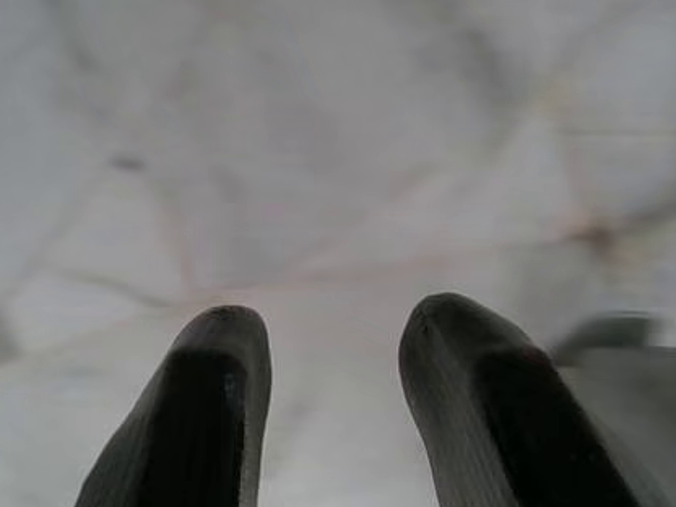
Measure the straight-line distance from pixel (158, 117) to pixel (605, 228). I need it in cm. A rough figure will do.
approx. 49 cm
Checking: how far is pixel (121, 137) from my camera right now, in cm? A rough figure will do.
approx. 76 cm
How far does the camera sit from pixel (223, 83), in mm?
approx. 766 mm
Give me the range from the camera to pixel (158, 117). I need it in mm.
approx. 762 mm
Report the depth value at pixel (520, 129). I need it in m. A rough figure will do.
approx. 0.70 m
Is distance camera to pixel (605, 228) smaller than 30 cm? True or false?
false
